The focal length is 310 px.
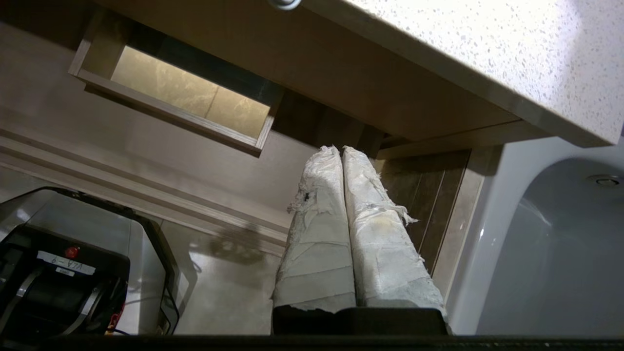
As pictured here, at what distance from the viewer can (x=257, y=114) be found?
0.791 metres

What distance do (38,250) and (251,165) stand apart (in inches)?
20.10

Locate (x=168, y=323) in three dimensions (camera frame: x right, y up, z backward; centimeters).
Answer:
(-39.4, -40.5, -84.5)

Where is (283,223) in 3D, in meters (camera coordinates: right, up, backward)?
(-0.080, -0.130, -0.843)

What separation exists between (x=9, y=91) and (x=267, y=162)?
57.1 cm

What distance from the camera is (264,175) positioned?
32.02 inches

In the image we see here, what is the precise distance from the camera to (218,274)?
3.129 ft

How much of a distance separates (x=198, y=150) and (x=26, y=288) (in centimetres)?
50.2

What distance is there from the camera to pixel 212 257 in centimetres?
94.6

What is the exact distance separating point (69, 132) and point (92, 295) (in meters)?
0.390

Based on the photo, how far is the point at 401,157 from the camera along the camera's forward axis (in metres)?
0.844

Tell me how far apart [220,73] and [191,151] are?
20.4cm

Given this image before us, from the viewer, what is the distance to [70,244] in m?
0.713

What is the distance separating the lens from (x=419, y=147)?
71.5cm

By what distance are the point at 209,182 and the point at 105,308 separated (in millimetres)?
401

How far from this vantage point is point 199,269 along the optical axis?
0.936 meters

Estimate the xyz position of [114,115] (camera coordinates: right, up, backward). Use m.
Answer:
(-0.458, 0.136, -0.715)

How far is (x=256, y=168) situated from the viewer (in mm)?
807
